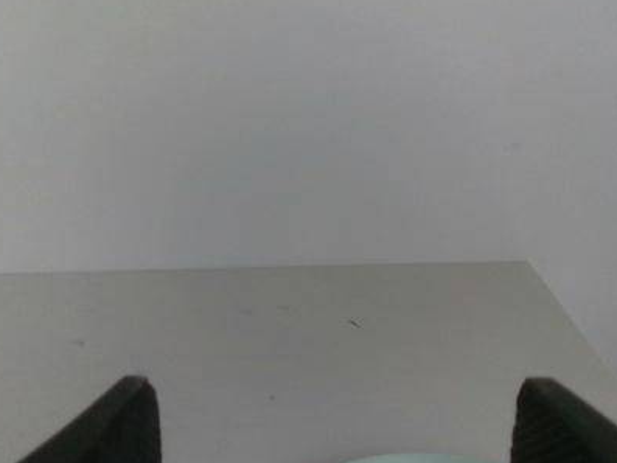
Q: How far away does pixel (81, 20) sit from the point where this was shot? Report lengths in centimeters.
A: The camera is 59.2 centimeters from pixel (81, 20).
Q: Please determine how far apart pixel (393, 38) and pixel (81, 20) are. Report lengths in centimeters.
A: 26.3 centimeters
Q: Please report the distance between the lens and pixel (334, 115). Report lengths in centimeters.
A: Maybe 62.3 centimeters.
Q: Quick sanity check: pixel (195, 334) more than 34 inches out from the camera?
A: no
